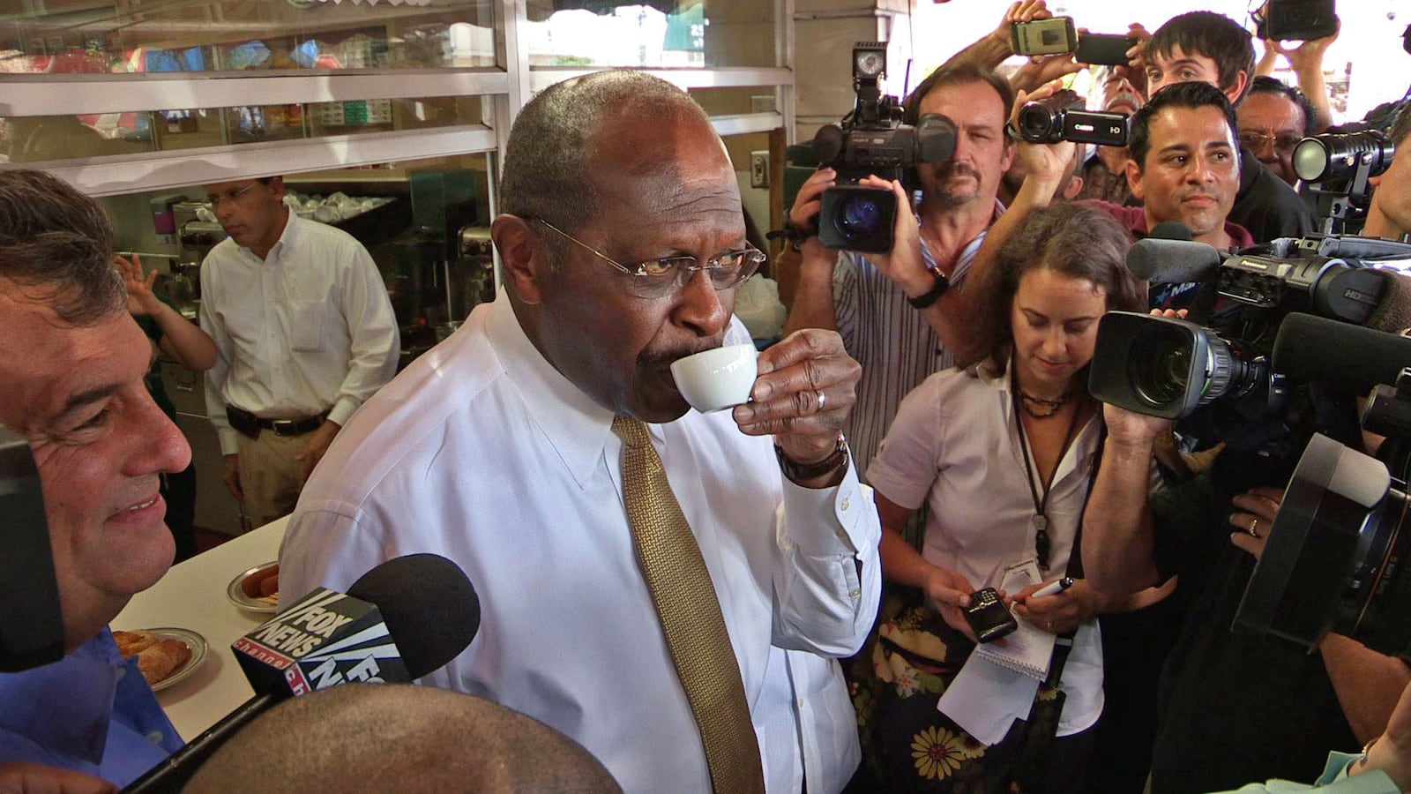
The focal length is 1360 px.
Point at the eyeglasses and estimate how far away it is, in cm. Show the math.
Position in the image: (677, 269)
Endpoints: (536, 220), (754, 272)
Apparent size = sqrt((754 - 536)^2 + (272 - 220)^2) = 224 px
Real size: about 17.8 cm
Distance = focal length * real size / apparent size = 1360 * 17.8 / 224 = 108.1 cm
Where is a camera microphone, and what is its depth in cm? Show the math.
Position in the image: (343, 647)
Endpoints: (126, 789), (465, 577)
Apparent size = sqrt((465 - 126)^2 + (789 - 577)^2) = 400 px
Real size: about 20.6 cm
Distance = focal length * real size / apparent size = 1360 * 20.6 / 400 = 70.0 cm
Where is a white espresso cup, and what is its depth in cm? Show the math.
Position in the image: (717, 376)
Endpoints: (676, 387), (758, 364)
Apparent size = sqrt((758 - 676)^2 + (387 - 364)^2) = 85 px
Real size: about 6.4 cm
Distance = focal length * real size / apparent size = 1360 * 6.4 / 85 = 102.4 cm
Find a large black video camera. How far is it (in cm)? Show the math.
Position in the image: (872, 154)
Endpoints: (853, 250), (884, 44)
Apparent size = sqrt((884 - 853)^2 + (250 - 44)^2) = 208 px
Real size: about 28.9 cm
Distance = focal length * real size / apparent size = 1360 * 28.9 / 208 = 189.0 cm
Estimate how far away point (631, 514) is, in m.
1.147
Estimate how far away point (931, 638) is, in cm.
164.0
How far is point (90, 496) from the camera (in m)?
0.809
